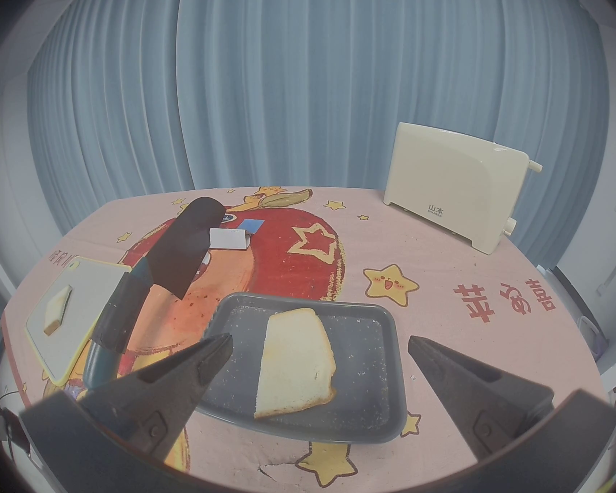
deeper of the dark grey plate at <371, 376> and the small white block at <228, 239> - the small white block
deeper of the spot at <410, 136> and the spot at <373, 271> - the spot at <410, 136>
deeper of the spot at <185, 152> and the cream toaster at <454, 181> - the spot at <185, 152>
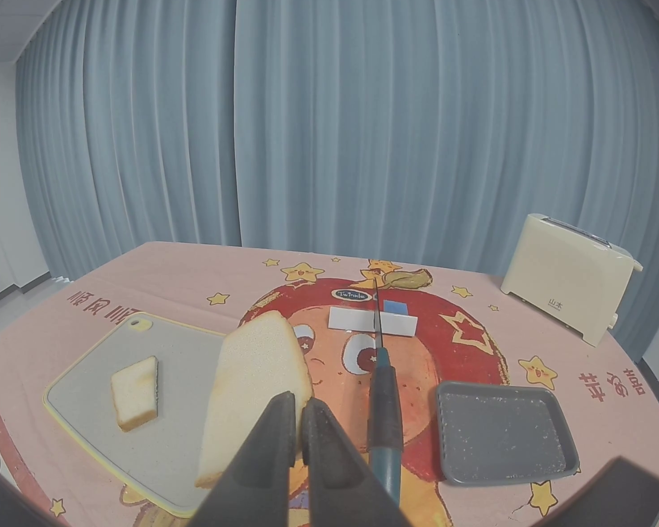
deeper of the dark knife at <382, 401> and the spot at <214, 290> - the spot at <214, 290>
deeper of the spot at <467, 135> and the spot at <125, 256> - the spot at <467, 135>
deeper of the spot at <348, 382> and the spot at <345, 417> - the spot at <348, 382>
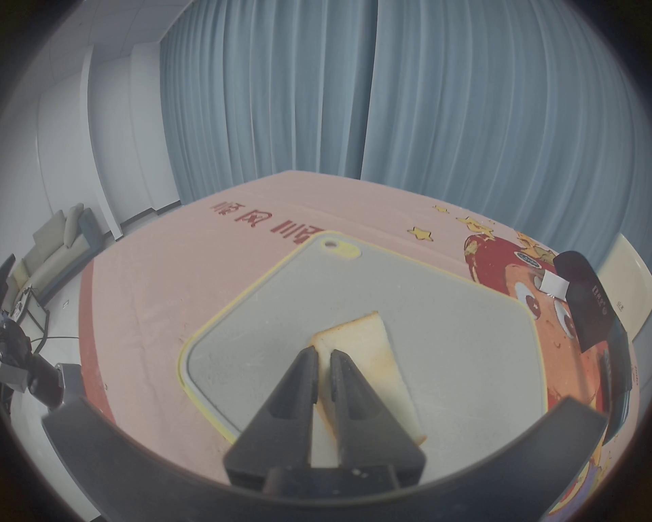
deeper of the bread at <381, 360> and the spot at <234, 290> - the spot at <234, 290>
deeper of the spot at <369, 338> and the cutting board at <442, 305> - the cutting board at <442, 305>
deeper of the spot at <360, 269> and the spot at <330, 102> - the spot at <330, 102>
